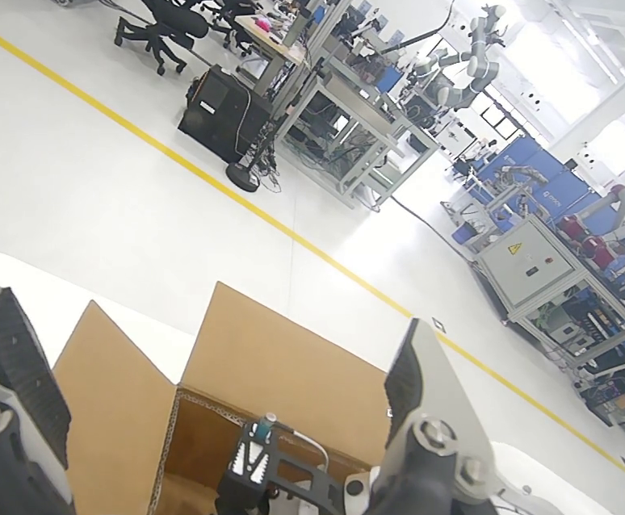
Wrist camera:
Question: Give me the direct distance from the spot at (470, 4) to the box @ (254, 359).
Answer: about 687 cm

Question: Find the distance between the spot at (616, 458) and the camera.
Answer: about 411 cm

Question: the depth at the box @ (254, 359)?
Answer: about 40 cm

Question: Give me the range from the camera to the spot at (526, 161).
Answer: about 601 cm

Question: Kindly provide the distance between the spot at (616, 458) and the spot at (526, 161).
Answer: about 379 cm

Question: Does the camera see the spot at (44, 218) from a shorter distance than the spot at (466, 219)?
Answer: yes

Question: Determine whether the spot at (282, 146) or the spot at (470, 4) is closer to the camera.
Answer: the spot at (282, 146)

